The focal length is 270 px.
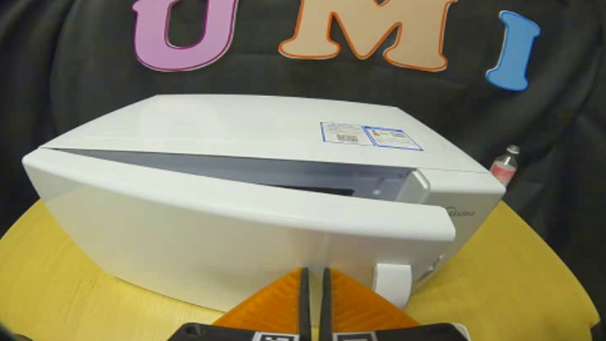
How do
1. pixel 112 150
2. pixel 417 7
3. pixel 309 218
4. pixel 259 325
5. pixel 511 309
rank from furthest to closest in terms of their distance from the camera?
pixel 417 7 > pixel 511 309 > pixel 112 150 > pixel 309 218 > pixel 259 325

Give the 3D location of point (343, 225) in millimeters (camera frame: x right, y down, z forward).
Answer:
(19, 30, 123)

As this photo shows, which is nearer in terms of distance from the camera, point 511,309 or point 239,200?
point 239,200

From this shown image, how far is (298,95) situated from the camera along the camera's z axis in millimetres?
541

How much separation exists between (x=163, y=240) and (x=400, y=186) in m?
0.168

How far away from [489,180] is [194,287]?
0.874 ft

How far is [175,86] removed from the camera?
1.770 ft

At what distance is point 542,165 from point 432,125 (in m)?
0.461

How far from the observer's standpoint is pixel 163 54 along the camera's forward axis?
19.47 inches

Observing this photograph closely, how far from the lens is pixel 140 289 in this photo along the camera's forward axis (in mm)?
270

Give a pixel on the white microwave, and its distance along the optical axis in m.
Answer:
[252,204], 0.127 m

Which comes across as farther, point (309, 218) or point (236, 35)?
point (236, 35)

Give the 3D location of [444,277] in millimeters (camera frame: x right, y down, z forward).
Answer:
(215, 186, 338)

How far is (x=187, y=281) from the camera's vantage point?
19.2 cm

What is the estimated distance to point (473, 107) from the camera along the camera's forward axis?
0.539 meters

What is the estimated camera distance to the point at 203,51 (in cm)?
49.1

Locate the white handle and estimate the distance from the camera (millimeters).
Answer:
(393, 282), 132 millimeters

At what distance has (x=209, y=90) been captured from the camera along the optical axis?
0.541 meters

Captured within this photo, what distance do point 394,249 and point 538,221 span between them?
0.971m
